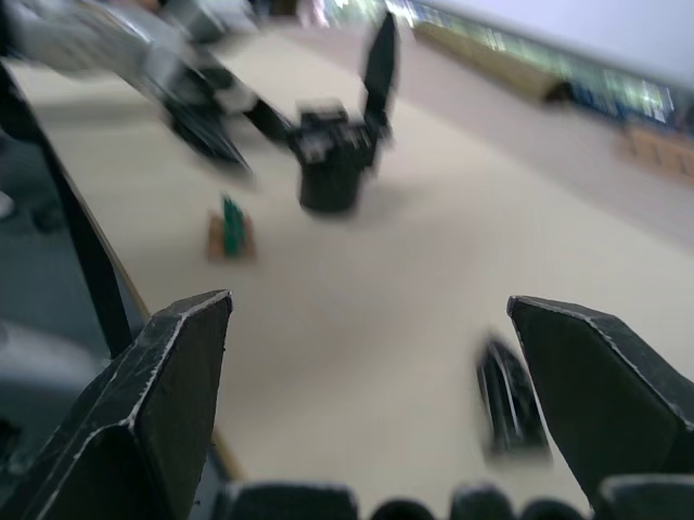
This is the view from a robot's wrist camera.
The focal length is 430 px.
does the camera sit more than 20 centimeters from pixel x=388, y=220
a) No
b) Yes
b
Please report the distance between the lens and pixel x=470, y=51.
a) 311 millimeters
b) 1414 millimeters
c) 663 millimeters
c
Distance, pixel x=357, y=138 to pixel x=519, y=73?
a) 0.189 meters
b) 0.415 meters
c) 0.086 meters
b
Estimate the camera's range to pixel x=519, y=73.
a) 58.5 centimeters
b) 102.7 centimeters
a
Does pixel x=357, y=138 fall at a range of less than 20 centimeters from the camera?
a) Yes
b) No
b
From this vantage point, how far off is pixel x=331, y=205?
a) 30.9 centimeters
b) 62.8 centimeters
a
